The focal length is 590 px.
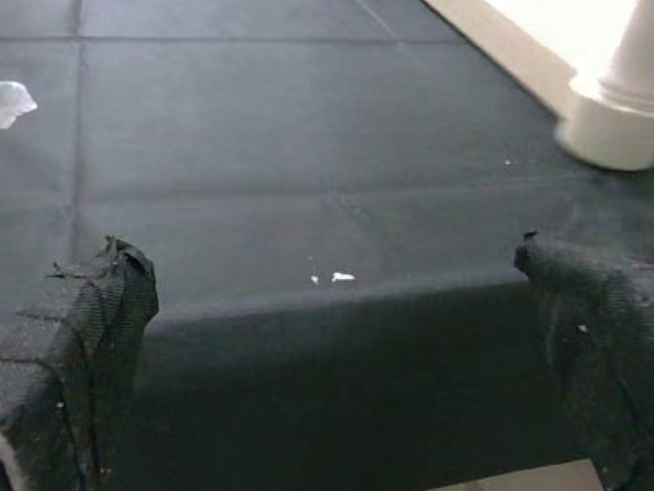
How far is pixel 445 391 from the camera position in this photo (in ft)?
0.799

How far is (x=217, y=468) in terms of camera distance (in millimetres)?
229

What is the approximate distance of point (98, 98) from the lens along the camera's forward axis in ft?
1.045

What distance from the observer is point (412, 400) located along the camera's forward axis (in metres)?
0.240

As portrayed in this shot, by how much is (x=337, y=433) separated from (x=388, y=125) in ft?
0.592

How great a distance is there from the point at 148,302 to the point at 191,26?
1.239 ft

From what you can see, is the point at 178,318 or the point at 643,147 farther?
the point at 643,147

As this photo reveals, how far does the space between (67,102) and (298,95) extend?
13.3cm

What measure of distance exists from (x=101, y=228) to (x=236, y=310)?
0.225 ft

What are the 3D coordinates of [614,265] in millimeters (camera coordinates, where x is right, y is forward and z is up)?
(41, 88, -3)

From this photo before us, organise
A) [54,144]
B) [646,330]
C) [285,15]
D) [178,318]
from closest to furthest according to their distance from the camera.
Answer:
1. [646,330]
2. [178,318]
3. [54,144]
4. [285,15]

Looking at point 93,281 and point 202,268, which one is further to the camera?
point 202,268

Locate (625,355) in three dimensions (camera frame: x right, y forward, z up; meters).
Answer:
(0.038, 0.078, -0.014)

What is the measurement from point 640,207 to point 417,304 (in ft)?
0.500

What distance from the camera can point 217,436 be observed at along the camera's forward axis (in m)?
0.221

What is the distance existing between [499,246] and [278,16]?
30.3 centimetres

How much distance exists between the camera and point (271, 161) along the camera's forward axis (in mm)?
293

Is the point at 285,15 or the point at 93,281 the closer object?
the point at 93,281

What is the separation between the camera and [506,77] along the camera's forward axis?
0.432m

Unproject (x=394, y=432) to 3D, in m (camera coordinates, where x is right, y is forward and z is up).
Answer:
(0.027, 0.245, -0.075)

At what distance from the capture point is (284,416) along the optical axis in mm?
225

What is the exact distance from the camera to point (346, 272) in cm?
23.5

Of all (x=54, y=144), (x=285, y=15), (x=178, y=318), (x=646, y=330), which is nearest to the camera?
(x=646, y=330)
